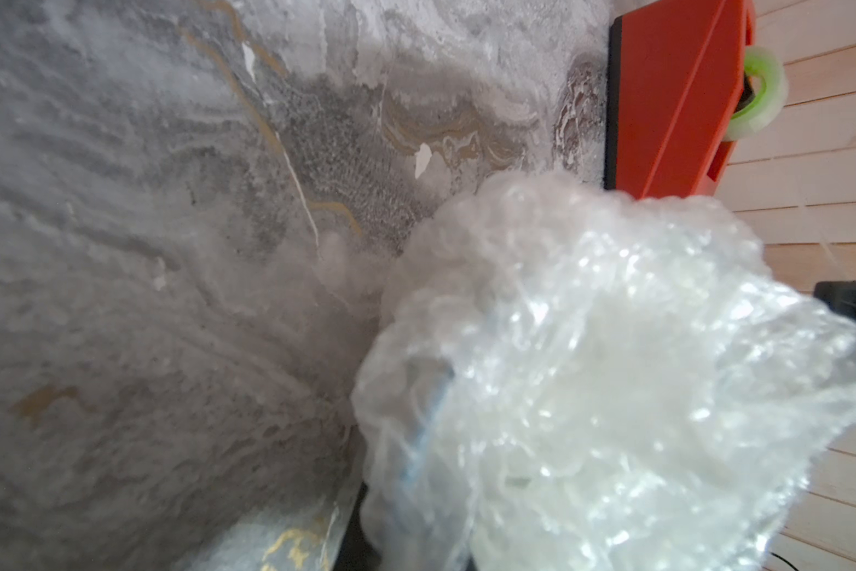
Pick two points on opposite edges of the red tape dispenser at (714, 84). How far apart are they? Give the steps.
Real size ≈ 11.1 cm
Endpoints: (608, 81), (787, 87)
Size in the image = √((787 - 608)² + (87 - 81)²) = 179 px
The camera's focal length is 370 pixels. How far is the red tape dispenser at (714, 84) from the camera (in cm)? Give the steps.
Distance = focal length × real size / size in the image = 370 × 11.1 / 179 = 22.9 cm
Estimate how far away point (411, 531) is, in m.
0.060
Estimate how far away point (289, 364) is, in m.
0.100
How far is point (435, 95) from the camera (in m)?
0.135
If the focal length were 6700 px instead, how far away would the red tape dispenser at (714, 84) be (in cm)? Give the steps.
Distance = focal length × real size / size in the image = 6700 × 11.1 / 179 = 415.5 cm
